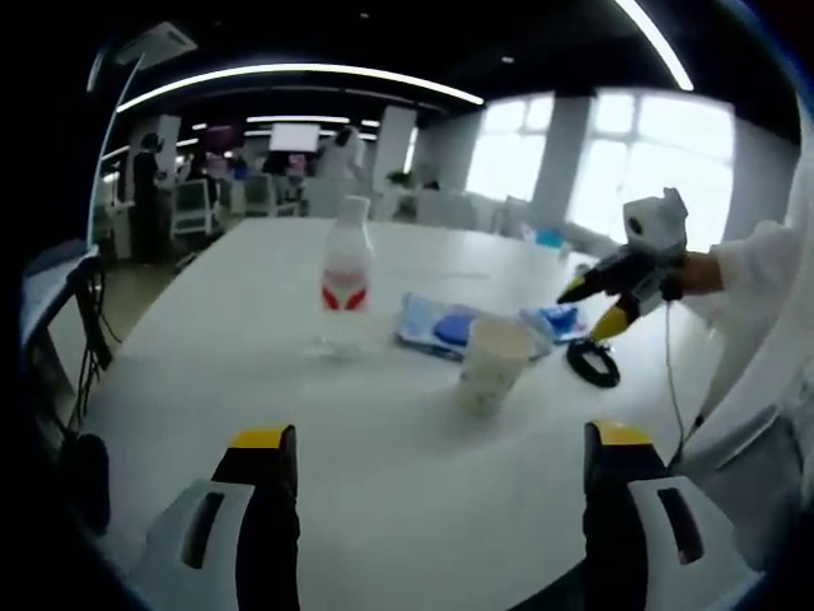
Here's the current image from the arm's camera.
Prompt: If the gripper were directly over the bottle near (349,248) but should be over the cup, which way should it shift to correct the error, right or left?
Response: right

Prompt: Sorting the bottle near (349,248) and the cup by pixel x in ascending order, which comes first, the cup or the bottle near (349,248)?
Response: the bottle

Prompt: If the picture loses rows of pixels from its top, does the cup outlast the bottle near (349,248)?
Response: yes

